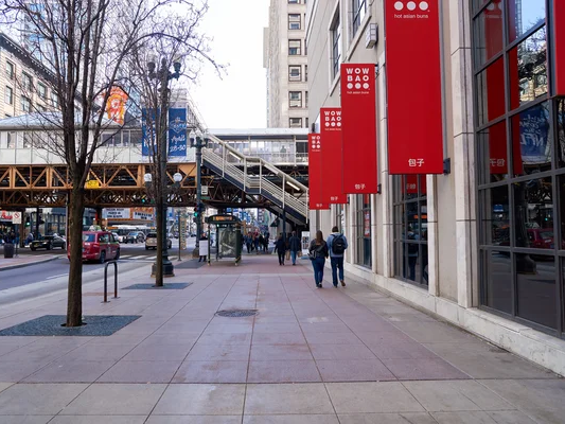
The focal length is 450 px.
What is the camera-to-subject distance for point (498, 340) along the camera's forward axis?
654 centimetres

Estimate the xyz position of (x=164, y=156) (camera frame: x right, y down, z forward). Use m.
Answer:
(-3.93, -1.86, 15.09)

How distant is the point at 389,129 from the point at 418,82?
3.34 feet

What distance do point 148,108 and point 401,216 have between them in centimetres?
823

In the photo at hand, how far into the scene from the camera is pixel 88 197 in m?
40.9

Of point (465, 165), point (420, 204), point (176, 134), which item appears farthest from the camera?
point (176, 134)

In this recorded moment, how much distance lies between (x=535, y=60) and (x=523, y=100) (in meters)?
0.52

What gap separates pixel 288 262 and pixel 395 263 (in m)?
15.0

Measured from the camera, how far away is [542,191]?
5.85m

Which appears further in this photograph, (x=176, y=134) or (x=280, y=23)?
(x=280, y=23)

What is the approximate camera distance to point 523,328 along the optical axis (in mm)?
6072

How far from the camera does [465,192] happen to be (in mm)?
7568

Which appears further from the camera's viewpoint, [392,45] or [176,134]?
[176,134]

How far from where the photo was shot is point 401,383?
16.7 feet

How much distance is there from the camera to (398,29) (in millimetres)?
8441

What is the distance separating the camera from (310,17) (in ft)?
92.3

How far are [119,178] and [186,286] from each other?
1017 inches

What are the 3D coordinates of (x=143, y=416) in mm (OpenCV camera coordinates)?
(-1284, 1885, 4167)

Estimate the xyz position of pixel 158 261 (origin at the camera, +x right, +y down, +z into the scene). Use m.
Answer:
(-3.79, 1.51, 13.80)

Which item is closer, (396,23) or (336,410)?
(336,410)

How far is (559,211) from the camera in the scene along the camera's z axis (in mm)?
5434

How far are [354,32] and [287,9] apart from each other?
62.2 meters

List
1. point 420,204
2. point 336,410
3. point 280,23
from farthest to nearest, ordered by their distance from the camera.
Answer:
1. point 280,23
2. point 420,204
3. point 336,410
